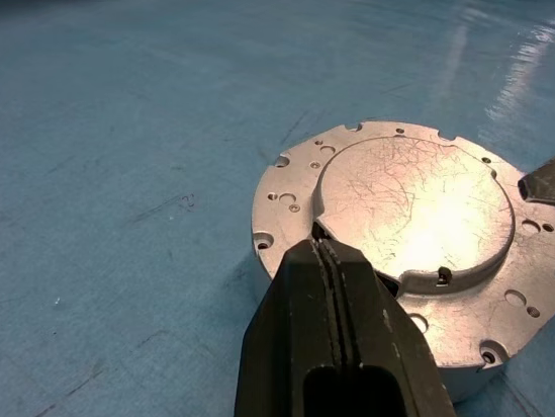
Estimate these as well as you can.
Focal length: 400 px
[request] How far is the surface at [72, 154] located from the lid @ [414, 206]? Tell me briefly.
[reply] approx 16.8cm
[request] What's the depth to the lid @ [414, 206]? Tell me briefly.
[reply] The camera is 11.4cm from the lid @ [414, 206].
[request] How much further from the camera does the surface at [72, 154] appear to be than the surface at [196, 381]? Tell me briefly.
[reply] I'd say 8.5cm.
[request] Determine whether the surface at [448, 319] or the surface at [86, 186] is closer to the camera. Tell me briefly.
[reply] That would be the surface at [448, 319].
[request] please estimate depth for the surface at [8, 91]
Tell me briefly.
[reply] Roughly 24.6cm from the viewpoint.
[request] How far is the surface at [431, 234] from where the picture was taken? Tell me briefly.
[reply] Somewhere near 10.7cm.
